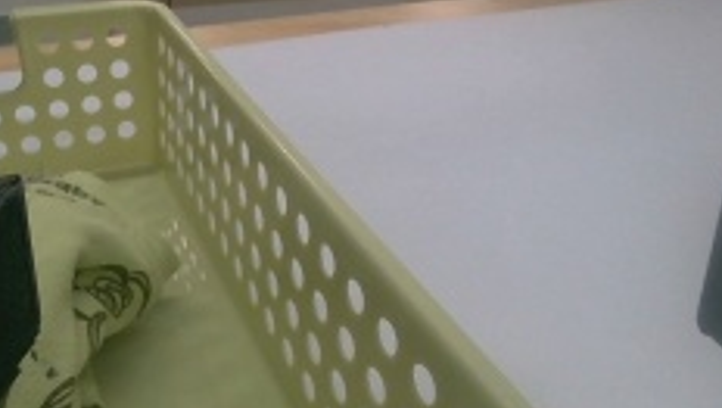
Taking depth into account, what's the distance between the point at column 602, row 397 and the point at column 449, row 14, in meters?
0.477 m
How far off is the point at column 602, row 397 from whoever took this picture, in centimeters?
24.4 cm
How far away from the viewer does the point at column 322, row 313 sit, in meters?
0.188 m
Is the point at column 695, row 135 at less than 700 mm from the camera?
yes
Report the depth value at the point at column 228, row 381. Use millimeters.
228 mm
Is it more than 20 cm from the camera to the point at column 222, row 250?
yes
